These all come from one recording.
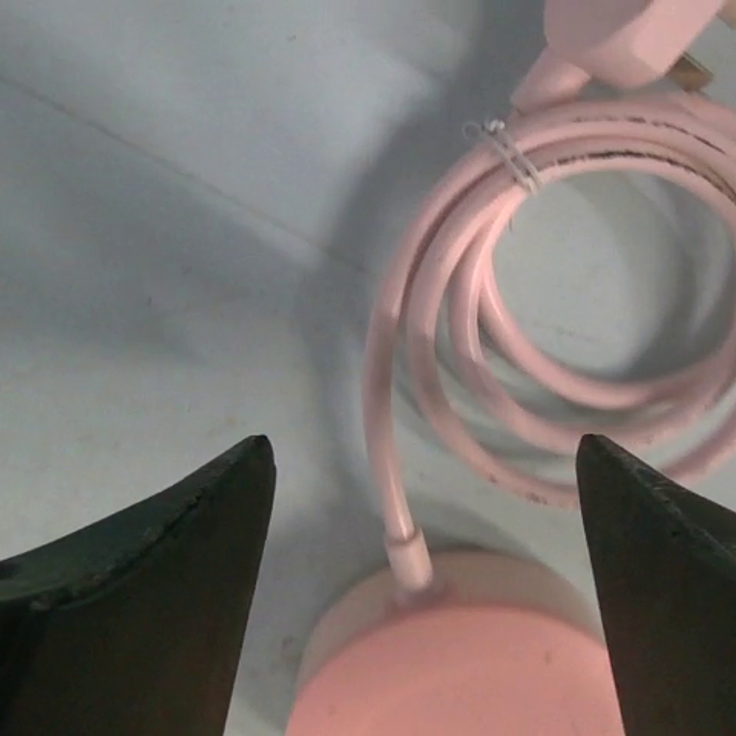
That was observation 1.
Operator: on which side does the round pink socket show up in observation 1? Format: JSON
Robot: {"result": "right"}
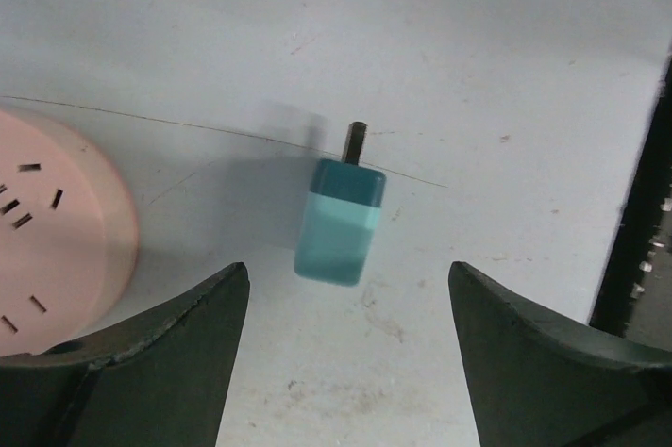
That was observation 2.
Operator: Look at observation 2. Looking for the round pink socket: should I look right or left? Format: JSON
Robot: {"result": "left"}
